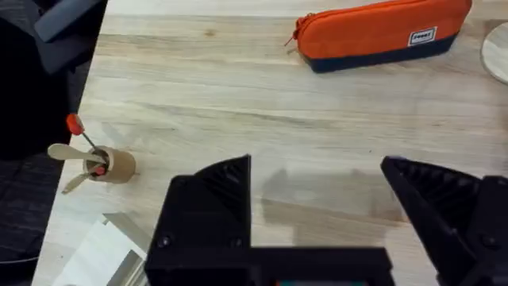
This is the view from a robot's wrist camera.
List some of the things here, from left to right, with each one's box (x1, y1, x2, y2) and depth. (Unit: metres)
1. black chair: [0, 0, 106, 160]; 1.408 m
2. wooden spoon: [48, 143, 106, 164]; 0.462 m
3. red handled screwdriver: [66, 114, 99, 151]; 0.437 m
4. wooden cup: [83, 145, 136, 184]; 0.491 m
5. orange pencil case: [292, 0, 471, 72]; 0.406 m
6. round wooden board: [481, 22, 508, 84]; 0.428 m

